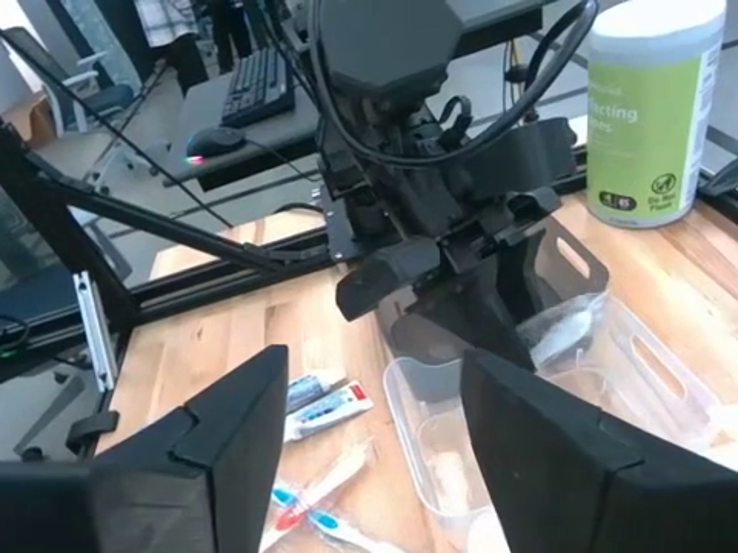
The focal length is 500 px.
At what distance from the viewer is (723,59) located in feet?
7.31

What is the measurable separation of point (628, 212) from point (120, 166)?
319.6 cm

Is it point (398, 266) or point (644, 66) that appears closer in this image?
point (398, 266)

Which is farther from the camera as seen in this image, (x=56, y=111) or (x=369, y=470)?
(x=56, y=111)

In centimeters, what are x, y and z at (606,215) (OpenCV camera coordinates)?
(25.5, -6.5, 54.7)

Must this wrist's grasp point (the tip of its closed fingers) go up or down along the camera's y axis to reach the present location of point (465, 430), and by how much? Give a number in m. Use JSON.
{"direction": "down", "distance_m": 0.109}

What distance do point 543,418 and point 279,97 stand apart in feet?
2.91

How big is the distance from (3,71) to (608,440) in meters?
4.09

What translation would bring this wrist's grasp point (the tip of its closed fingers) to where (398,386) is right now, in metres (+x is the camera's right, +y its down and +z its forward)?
(0.019, 0.070, 0.291)

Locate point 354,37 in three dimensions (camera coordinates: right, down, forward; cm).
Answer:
(-0.8, -12.2, 25.3)

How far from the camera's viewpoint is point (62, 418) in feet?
5.43

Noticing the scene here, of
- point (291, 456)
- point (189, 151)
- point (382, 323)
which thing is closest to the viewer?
point (291, 456)

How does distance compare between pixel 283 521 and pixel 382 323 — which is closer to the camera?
pixel 283 521

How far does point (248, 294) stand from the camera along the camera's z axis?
2.061ft

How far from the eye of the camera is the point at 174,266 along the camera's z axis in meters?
0.70

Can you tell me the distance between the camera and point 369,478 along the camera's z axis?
40.4 centimetres

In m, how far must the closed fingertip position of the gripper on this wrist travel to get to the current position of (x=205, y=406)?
0.05

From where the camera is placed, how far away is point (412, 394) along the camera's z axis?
1.379ft

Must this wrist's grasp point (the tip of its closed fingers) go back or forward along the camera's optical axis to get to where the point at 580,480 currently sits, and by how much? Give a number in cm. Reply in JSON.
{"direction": "back", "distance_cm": 4.6}

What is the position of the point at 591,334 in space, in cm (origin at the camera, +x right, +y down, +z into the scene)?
(18.5, 4.8, 42.4)

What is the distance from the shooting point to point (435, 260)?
0.927ft

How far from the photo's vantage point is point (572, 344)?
0.42 meters

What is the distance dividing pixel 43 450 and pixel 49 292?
0.58 meters

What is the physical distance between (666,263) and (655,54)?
0.636 ft

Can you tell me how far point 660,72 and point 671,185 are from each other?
0.12 meters

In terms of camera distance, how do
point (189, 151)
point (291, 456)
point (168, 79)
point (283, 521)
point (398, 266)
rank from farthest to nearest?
point (168, 79), point (189, 151), point (291, 456), point (283, 521), point (398, 266)

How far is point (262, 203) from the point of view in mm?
867
